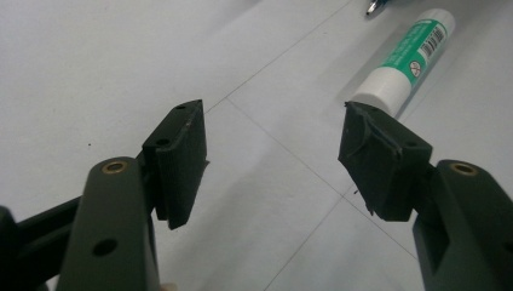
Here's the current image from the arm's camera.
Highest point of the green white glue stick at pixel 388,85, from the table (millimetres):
26
